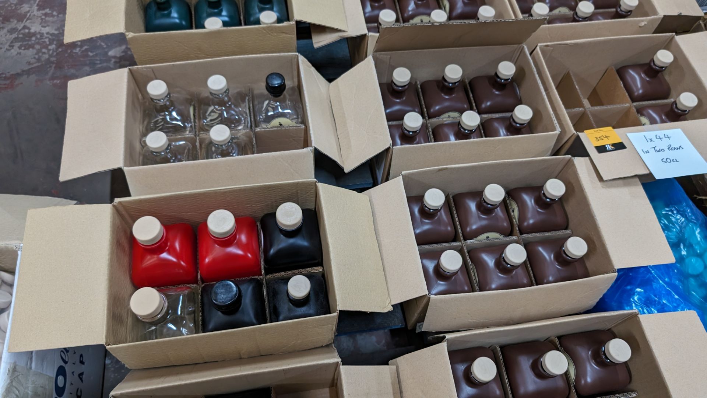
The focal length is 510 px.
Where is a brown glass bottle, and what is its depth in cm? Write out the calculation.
Pixel: (557, 260)
Endpoints: (528, 261), (583, 259)
Size in the image = sqrt((583 - 528)^2 + (261 - 259)^2) = 55 px
Real size: about 8.3 cm
Depth = focal length * real size / size in the image = 510 * 8.3 / 55 = 77.0 cm
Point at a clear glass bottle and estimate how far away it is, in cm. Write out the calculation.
Pixel: (165, 311)
Endpoints: (130, 308), (196, 314)
Size in the image = sqrt((196 - 130)^2 + (314 - 308)^2) = 66 px
Real size: about 8.9 cm
Depth = focal length * real size / size in the image = 510 * 8.9 / 66 = 68.8 cm
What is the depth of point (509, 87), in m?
0.943
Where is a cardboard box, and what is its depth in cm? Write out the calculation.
Pixel: (110, 282)
Endpoints: (17, 290), (379, 256)
Size in the image = sqrt((379 - 17)^2 + (290 - 256)^2) = 364 px
Real size: about 46.6 cm
Depth = focal length * real size / size in the image = 510 * 46.6 / 364 = 65.3 cm
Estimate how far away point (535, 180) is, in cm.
85.0
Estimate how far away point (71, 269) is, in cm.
63.5
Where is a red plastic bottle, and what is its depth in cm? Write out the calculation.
Pixel: (228, 247)
Endpoints: (227, 210), (229, 278)
Size in the image = sqrt((229 - 227)^2 + (278 - 210)^2) = 68 px
Real size: about 9.3 cm
Depth = focal length * real size / size in the image = 510 * 9.3 / 68 = 69.8 cm
